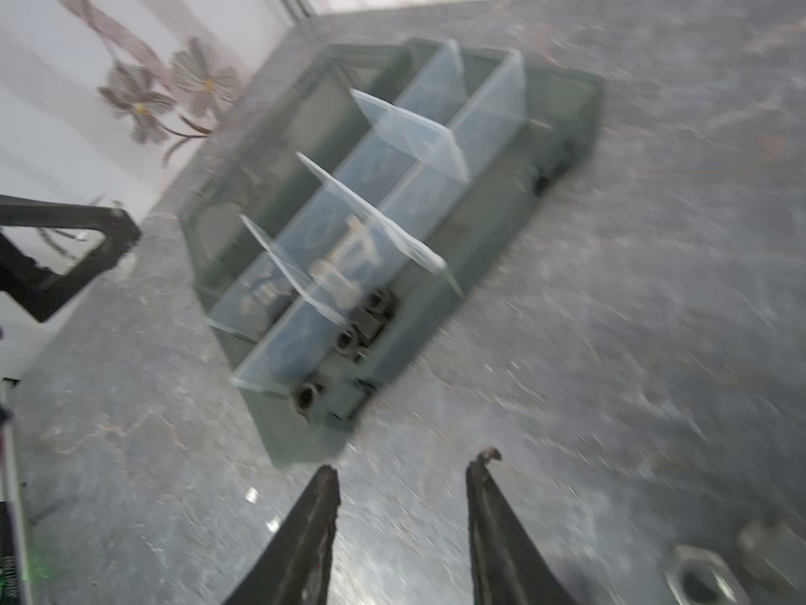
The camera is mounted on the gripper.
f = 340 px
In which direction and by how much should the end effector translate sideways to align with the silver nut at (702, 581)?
The off-center distance of the silver nut at (702, 581) from the gripper centerline is 130 mm right.

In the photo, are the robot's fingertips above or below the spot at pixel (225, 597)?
The robot's fingertips appear above the spot at pixel (225, 597) in the photo.

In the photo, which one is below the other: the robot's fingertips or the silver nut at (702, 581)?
The silver nut at (702, 581) appears below the robot's fingertips in the photo.

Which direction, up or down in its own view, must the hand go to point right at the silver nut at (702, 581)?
For the jaws to point directly at the silver nut at (702, 581), the camera frame direction is down.

